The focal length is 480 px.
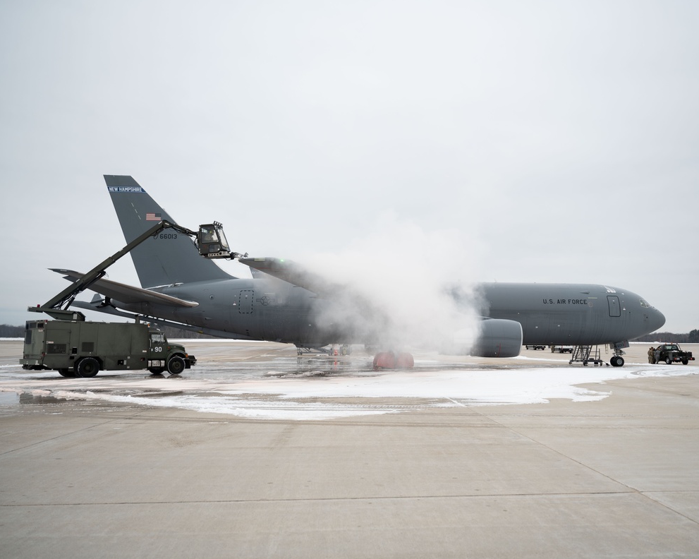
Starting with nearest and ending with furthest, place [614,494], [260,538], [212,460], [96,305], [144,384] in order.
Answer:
[260,538] < [614,494] < [212,460] < [144,384] < [96,305]

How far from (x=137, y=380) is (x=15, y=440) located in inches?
404

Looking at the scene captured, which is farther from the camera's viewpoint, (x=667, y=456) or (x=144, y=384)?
(x=144, y=384)

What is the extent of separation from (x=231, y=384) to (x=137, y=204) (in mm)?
12935

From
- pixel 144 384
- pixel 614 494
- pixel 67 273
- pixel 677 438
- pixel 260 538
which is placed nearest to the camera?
pixel 260 538

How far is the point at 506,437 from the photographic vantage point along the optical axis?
7680 mm

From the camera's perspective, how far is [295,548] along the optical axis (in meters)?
3.72

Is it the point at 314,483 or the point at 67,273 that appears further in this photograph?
the point at 67,273

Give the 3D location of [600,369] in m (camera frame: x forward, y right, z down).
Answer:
(23.57, 12.46, 4.47)

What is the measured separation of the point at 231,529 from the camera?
160 inches

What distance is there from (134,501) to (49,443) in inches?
137

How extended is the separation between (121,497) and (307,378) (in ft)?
44.3

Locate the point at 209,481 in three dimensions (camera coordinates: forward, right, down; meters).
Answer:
(5.42, -1.60, 2.31)

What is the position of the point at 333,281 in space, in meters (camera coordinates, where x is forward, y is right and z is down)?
(23.02, -0.75, 0.13)

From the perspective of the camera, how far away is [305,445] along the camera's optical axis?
284 inches

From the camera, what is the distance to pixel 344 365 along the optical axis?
2665cm

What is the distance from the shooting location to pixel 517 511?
4485 mm

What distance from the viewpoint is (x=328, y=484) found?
5.34m

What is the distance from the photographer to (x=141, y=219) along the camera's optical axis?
949 inches

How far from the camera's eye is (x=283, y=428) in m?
8.46

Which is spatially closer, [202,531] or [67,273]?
[202,531]

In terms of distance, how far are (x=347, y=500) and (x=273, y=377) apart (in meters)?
14.3

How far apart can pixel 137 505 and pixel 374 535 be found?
2374mm
